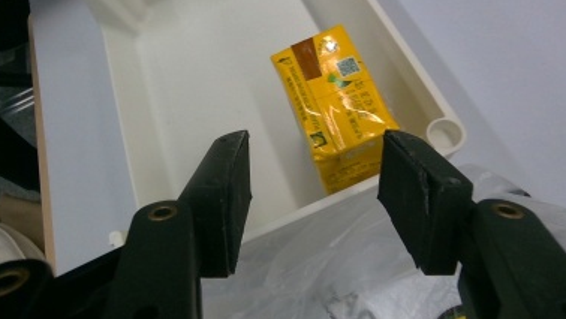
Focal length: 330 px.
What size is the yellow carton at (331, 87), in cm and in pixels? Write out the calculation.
True size ≈ 7.5 cm
Edges: (310, 39), (370, 176)
Size in pixels = sqrt((370 - 310)^2 + (176 - 39)^2) = 150 px
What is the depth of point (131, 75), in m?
0.299
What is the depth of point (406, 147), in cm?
9.0
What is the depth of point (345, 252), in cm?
20.9
